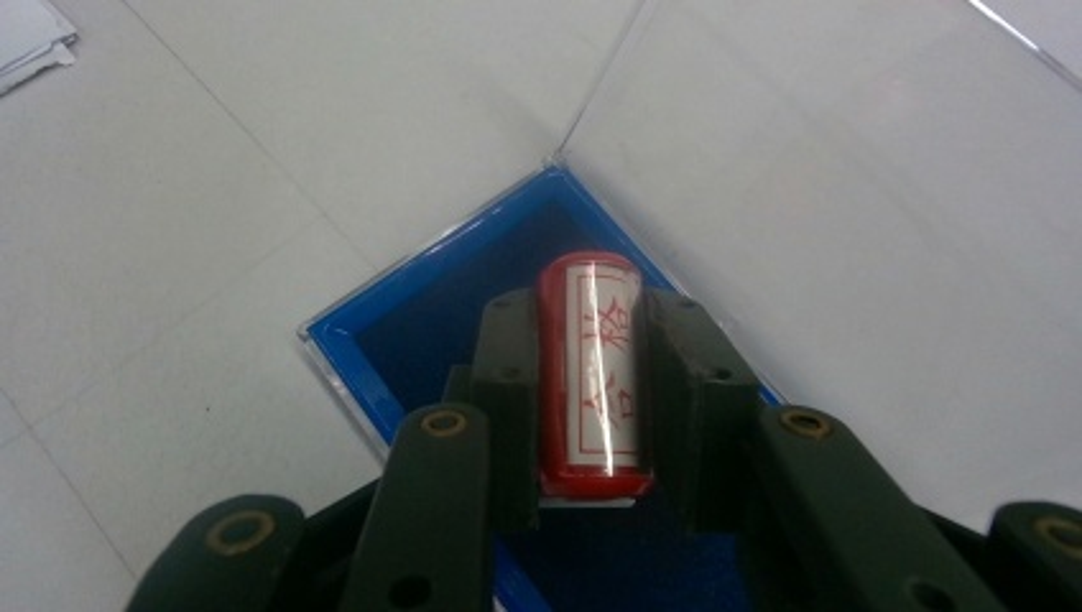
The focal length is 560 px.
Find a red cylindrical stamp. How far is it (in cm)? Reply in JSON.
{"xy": [590, 281], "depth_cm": 10.4}
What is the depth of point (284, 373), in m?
0.151
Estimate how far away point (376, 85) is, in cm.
18.3
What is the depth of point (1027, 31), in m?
0.215
